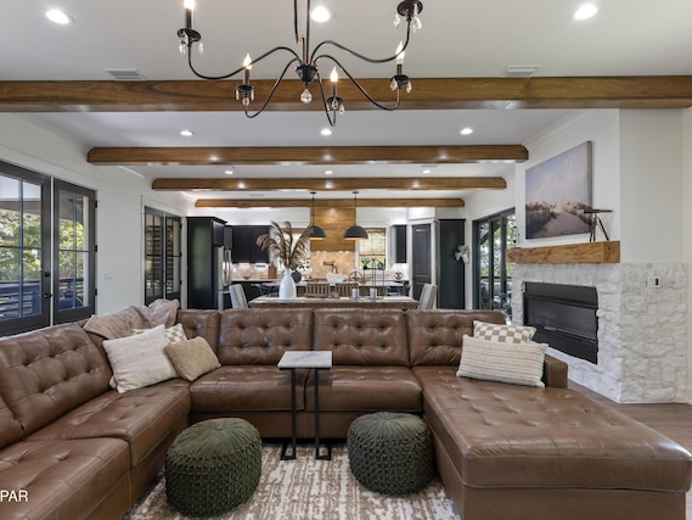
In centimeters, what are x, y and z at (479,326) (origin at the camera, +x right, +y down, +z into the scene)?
(108, 54, 298)

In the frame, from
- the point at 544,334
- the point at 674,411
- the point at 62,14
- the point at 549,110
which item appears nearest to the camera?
the point at 62,14

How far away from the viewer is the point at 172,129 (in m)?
4.16

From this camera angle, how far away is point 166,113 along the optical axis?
3.66 metres

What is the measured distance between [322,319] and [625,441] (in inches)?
83.6

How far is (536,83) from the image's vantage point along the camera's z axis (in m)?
3.10

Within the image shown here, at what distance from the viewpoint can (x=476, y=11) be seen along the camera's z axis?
2.29 m

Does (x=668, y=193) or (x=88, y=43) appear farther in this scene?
(x=668, y=193)

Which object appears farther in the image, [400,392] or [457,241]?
[457,241]

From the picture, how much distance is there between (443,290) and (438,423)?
673 cm

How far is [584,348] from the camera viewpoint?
3.93 meters

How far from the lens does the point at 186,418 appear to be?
242 centimetres

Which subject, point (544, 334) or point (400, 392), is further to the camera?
point (544, 334)

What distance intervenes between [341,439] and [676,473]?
5.92 feet

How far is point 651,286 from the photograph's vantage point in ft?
11.4

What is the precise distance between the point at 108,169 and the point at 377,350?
479 cm

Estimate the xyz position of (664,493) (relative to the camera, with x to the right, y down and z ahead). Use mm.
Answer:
(1459, 1073, 1724)

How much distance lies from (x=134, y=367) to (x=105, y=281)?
10.3 ft

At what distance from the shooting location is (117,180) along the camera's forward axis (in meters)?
5.37

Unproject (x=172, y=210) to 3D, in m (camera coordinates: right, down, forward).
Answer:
(-3.58, -1.02, 7.22)

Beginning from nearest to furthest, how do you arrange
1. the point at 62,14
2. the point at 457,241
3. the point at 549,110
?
the point at 62,14 < the point at 549,110 < the point at 457,241

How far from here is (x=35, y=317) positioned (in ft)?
12.3

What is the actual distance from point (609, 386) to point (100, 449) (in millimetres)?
4184
